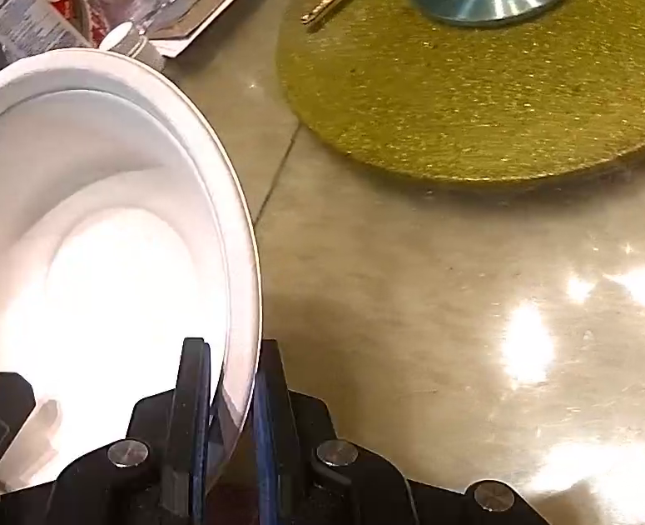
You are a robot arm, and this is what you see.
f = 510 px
* **straight-line distance pixel (597, 482) to pixel (140, 75) (cm):** 21.3
* **pixel (279, 82) depth (from camera) (cm):** 36.4
* **measured depth of pixel (140, 75) (cm):** 12.5
* **sensor-to-pixel (148, 350) distance (cm):** 16.6
* **pixel (77, 228) depth estimate (cm):** 17.7
